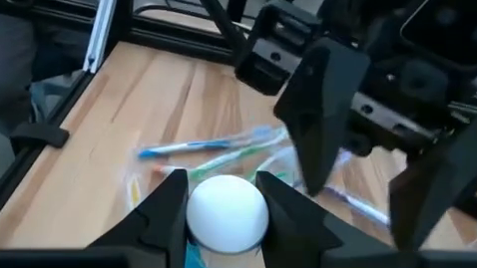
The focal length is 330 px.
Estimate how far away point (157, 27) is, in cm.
59.2
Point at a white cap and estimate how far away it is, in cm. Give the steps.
Location: (227, 208)
Edge pixels: (227, 175), (227, 253)
Span in pixels = 253 − 175 = 78 px
Physical span ≈ 2.1 cm
Depth = focal length × physical span ÷ span in pixels = 330 × 2.1 ÷ 78 = 8.9 cm
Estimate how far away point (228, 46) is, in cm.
57.1
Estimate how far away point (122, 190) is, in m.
0.348
